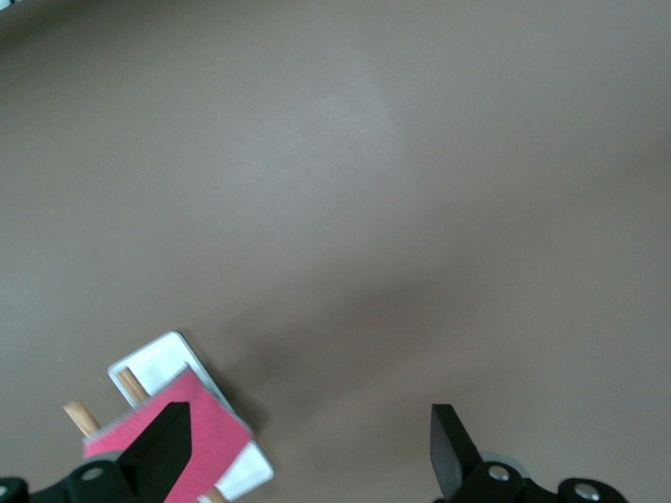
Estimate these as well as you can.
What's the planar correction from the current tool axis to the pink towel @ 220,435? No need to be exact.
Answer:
left 120 mm; down 160 mm
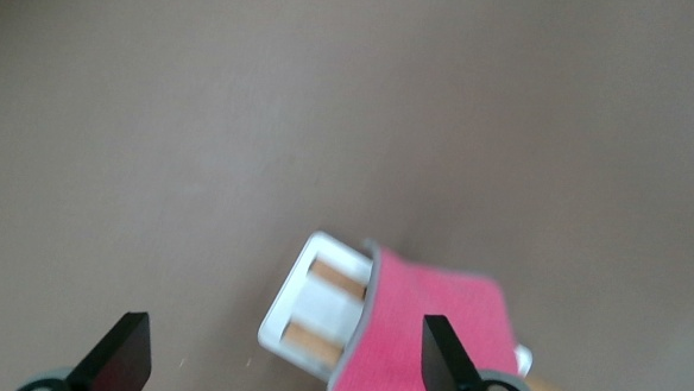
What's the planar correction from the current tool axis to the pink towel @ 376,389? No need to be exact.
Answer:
right 46 mm; down 94 mm
